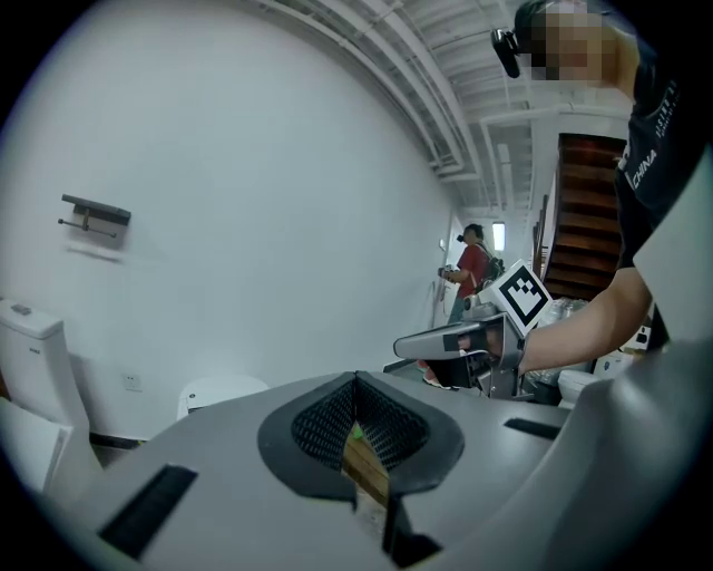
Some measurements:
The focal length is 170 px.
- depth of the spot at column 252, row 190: 593 mm
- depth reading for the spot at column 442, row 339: 172 mm
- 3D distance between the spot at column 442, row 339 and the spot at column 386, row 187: 1270 mm
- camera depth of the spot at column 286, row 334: 815 mm
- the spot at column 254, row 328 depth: 700 mm
